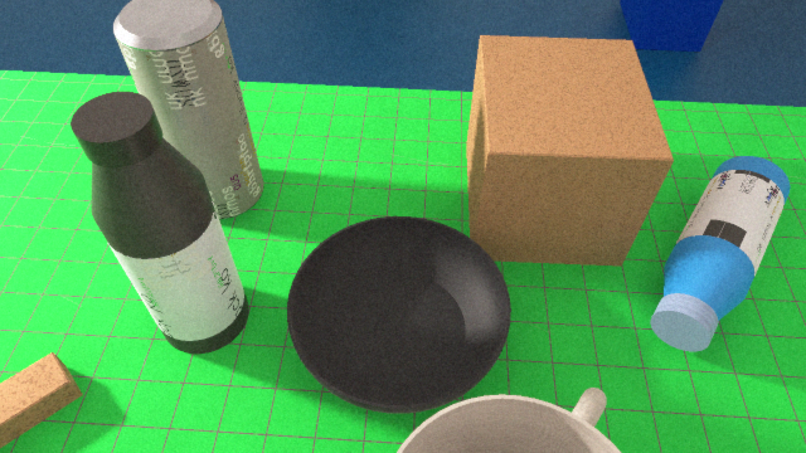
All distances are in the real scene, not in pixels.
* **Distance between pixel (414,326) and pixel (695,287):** 5.9 in
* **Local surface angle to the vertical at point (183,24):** 90 degrees
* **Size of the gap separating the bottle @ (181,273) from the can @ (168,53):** 1.7 in
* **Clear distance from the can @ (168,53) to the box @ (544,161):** 5.4 in
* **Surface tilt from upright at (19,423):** 1 degree
